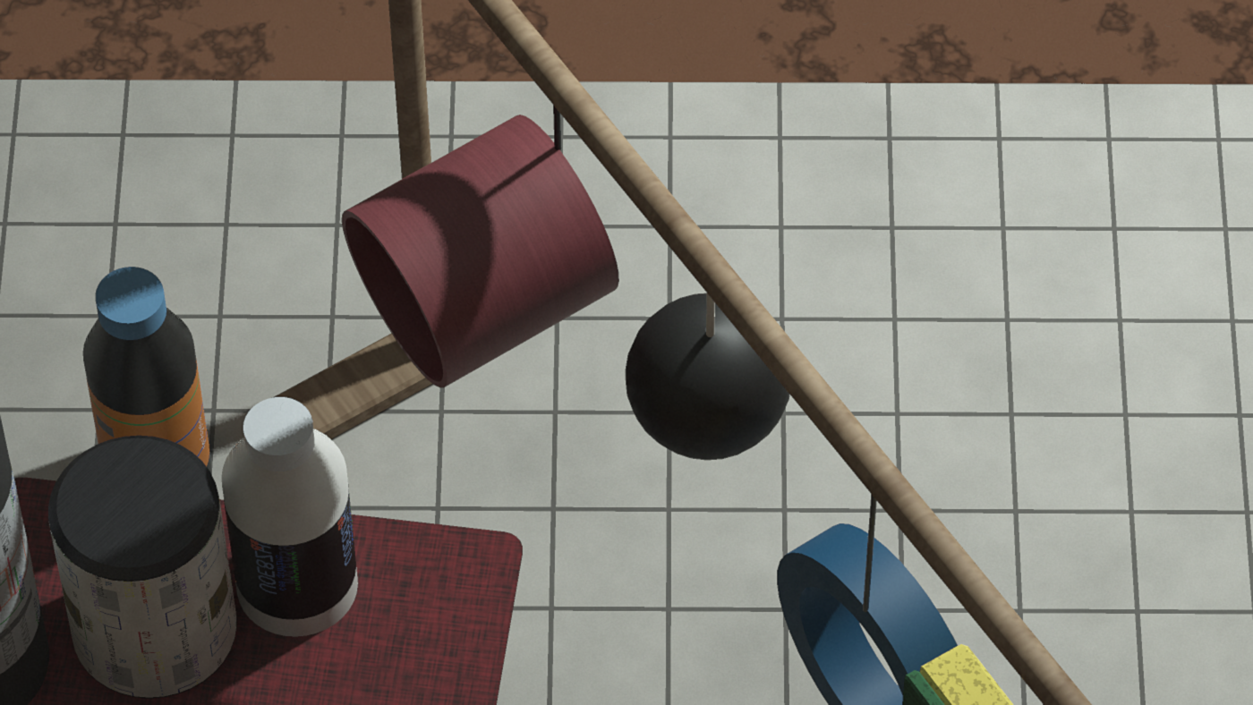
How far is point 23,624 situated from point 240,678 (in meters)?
0.108

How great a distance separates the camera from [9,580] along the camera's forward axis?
2027 millimetres

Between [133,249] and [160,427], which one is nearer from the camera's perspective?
[160,427]

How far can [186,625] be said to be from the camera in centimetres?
206.5

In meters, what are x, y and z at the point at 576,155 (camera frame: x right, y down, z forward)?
(-0.024, -0.095, 2.278)

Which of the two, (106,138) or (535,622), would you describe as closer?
(535,622)

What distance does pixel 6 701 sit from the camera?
6.866 feet

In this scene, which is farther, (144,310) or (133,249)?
(133,249)

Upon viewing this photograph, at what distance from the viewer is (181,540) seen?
6.652 feet

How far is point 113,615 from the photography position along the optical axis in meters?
2.048

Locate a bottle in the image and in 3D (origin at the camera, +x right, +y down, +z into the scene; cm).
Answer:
[143,365], at (-21.2, 0.6, 207.2)

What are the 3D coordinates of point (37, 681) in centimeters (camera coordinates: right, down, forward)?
(-26.3, 14.7, 210.7)

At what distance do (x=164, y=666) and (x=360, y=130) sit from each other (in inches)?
12.91

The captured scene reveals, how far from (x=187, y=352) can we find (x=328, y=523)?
101mm

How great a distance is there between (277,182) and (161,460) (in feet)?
0.844

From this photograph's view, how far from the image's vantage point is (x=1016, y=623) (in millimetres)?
1725

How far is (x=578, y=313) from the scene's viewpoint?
7.306 ft

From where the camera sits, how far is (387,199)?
1.908m
